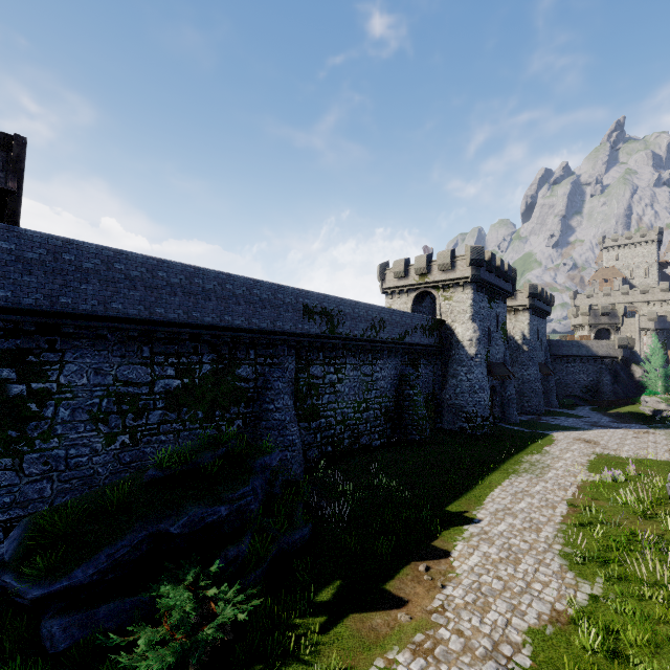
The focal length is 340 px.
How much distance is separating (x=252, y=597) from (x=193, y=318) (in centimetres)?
1037

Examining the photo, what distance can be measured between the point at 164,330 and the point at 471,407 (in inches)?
1018

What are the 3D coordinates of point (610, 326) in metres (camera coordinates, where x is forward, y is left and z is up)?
(59.19, -48.74, 1.57)

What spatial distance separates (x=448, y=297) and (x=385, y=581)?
27052 millimetres

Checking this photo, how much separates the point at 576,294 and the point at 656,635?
284ft

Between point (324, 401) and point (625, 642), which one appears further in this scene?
point (324, 401)

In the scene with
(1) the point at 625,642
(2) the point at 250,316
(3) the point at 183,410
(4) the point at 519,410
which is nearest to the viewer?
(1) the point at 625,642

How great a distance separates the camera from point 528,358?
45.1m

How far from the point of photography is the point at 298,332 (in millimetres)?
18906

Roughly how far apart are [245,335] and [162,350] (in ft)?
12.4

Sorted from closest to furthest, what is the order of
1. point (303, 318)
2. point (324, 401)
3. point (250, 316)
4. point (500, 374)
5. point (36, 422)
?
point (36, 422) < point (250, 316) < point (303, 318) < point (324, 401) < point (500, 374)

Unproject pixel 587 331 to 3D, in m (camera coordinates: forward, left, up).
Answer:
(59.97, -45.26, 0.66)

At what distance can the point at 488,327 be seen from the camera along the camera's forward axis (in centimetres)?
3359

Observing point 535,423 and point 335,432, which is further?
point 535,423

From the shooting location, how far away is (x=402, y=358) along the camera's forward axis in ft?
91.0

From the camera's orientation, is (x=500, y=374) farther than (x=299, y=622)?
Yes

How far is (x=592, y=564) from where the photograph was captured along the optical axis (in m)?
10.5

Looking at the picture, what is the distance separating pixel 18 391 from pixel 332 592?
1162 centimetres

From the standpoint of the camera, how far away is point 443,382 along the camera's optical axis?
32.5 meters

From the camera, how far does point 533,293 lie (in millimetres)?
44875

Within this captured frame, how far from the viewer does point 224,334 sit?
15.8 metres

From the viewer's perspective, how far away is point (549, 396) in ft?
164

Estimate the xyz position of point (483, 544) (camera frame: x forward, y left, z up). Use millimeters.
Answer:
(11539, -5102, -7230)
